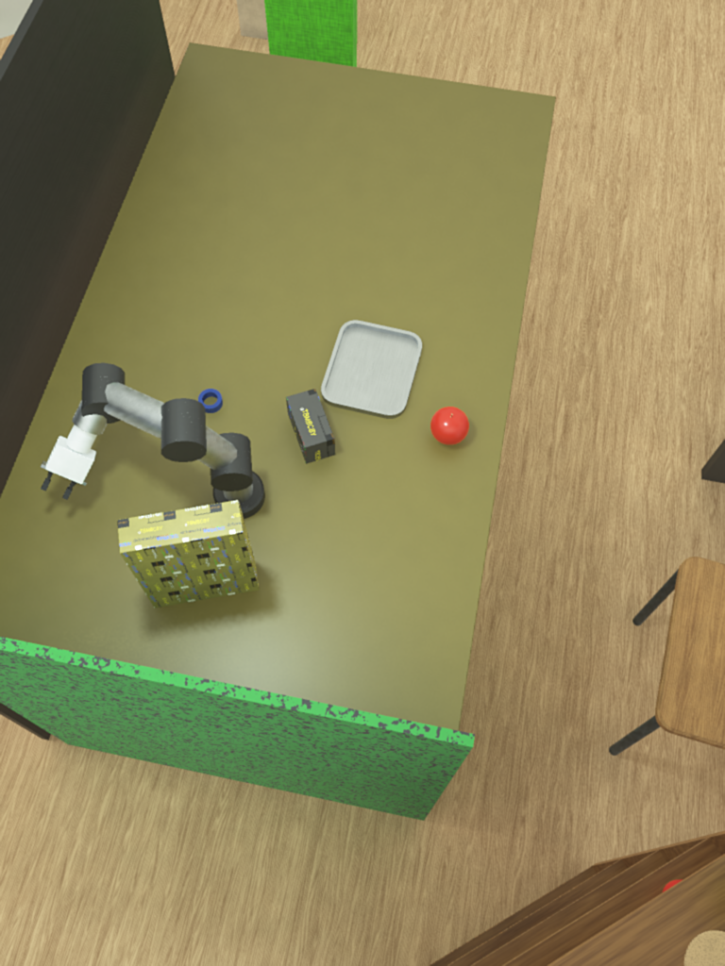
the tray at (372,369) depth value (centimeters) ... 193
the box at (190,553) depth from viewpoint (centimeters) ... 150
the surface at (405,340)/the surface at (143,400) farther from lens ... surface at (405,340)
distance from the box at (190,553) to the tray at (372,369) (centimeters) ... 64
the surface at (345,374) range from camera (centimeters) ... 192
closer one (the surface at (325,378), the surface at (226,473)) ... surface at (226,473)
